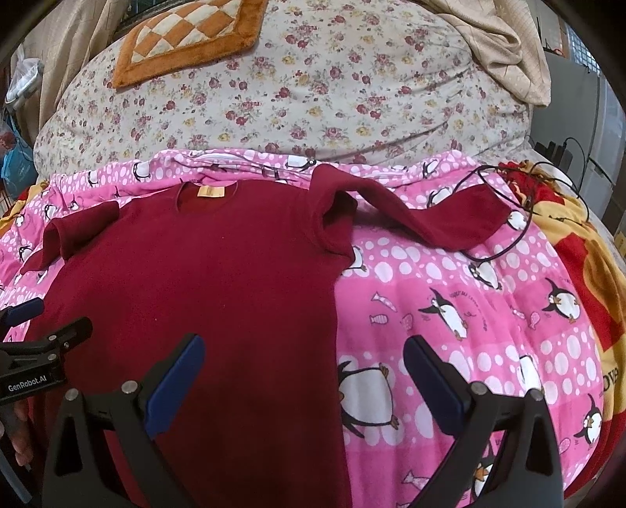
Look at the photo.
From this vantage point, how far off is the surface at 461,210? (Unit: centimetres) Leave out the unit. 26.4
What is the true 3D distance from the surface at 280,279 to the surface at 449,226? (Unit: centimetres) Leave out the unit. 21.7
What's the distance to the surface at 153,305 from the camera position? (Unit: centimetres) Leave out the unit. 17.9
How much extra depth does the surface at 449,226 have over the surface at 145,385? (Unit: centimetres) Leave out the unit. 19.3
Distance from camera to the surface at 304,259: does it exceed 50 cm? No
